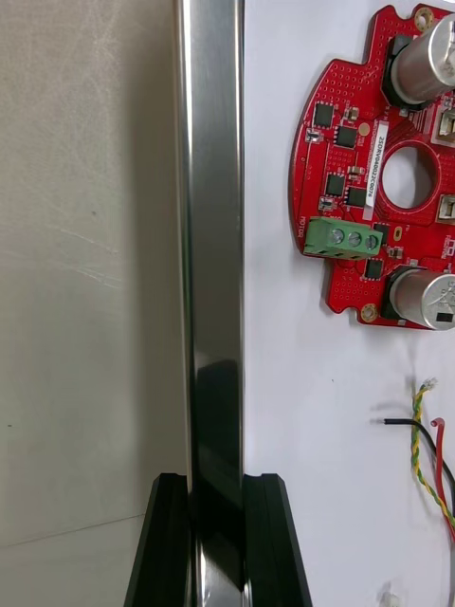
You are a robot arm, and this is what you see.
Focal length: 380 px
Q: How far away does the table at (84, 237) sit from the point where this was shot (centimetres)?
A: 11.4 cm
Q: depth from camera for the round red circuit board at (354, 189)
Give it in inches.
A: 5.3 in
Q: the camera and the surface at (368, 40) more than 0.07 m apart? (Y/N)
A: Y
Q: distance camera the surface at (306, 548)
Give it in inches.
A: 6.5 in
